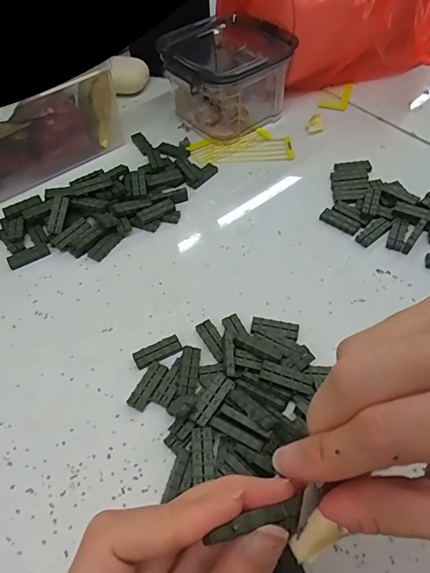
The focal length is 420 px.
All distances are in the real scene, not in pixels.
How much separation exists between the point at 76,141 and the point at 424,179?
32.5 centimetres

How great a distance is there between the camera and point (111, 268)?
1.096 ft

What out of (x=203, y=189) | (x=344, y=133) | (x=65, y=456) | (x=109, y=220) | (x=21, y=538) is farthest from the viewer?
(x=344, y=133)

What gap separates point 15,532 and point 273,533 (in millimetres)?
170

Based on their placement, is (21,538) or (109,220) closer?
(21,538)

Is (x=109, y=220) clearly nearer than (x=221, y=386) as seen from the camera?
No

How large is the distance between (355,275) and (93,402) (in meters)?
0.207

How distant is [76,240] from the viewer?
34.1 cm

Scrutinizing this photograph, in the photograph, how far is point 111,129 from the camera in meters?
0.421

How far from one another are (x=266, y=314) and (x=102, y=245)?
144 mm

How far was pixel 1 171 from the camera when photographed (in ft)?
1.281

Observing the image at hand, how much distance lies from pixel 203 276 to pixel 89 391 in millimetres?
117

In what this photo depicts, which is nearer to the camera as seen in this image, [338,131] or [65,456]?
[65,456]

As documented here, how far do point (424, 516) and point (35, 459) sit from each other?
0.211 m

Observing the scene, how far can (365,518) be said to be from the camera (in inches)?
5.04

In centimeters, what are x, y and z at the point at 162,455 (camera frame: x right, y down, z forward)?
(-3.1, 9.9, 24.8)

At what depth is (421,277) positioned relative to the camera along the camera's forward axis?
1.036ft

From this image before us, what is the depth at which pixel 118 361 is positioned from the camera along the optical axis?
0.285 meters

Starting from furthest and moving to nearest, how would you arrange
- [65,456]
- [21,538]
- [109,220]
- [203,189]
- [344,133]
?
[344,133] > [203,189] > [109,220] > [65,456] > [21,538]

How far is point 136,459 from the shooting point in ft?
0.809

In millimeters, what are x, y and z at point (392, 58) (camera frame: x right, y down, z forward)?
(191, -246, 457)

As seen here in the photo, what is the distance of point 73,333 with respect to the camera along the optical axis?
30.0cm

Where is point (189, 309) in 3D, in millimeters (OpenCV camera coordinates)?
(-18, 17, 308)
